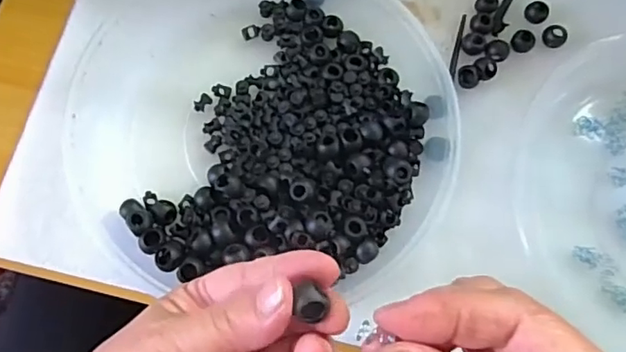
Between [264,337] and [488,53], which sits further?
[488,53]

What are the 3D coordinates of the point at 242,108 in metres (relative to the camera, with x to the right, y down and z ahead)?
(-0.047, -0.045, 0.356)

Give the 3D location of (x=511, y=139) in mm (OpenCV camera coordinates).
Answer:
(132, -26, 381)

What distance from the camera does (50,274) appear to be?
0.328 metres

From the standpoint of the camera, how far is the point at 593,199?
374mm

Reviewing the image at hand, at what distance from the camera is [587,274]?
1.173 ft

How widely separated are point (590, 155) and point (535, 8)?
0.112m

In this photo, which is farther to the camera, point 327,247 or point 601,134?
point 601,134

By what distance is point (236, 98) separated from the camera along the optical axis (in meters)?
0.359

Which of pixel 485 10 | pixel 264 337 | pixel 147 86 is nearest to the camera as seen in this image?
pixel 264 337

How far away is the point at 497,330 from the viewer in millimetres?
182

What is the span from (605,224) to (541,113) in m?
0.080

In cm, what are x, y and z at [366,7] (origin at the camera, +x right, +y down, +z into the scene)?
(3.7, -12.0, 38.6)

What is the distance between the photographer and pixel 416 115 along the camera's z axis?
0.354 meters

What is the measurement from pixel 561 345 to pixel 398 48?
0.242 meters

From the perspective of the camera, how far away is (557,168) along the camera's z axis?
0.377 meters

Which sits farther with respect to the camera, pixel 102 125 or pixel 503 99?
pixel 503 99

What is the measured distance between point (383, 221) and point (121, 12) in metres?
0.227

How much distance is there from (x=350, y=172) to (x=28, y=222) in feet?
0.654

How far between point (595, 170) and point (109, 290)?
0.319m

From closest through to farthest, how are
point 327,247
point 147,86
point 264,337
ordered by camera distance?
point 264,337, point 327,247, point 147,86

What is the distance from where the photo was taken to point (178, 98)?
357mm

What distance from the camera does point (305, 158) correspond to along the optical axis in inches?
13.73
